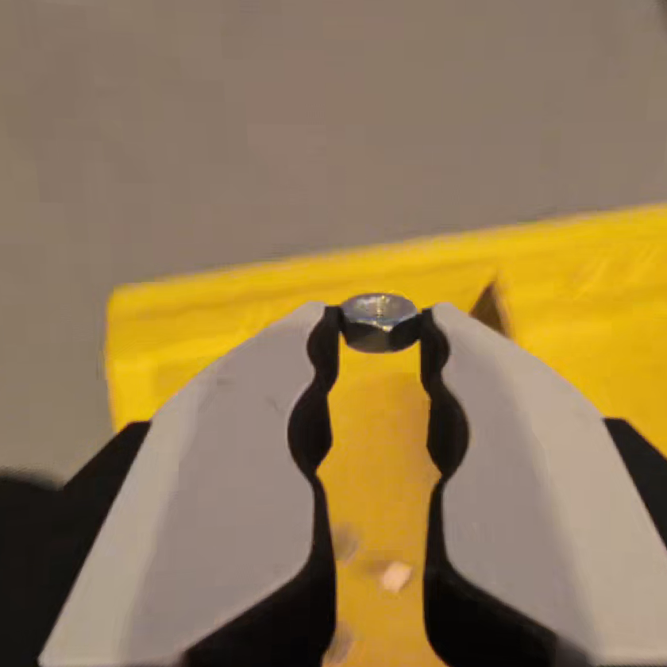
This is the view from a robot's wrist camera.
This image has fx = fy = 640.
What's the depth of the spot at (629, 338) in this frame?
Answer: 32.4 centimeters
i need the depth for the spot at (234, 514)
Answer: 8.1 centimeters
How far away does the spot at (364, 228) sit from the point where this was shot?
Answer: 33.2 centimeters
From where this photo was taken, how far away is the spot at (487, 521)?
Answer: 7.7 centimeters
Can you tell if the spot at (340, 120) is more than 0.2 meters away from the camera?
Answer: yes
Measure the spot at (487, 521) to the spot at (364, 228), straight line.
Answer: 26.6 centimeters
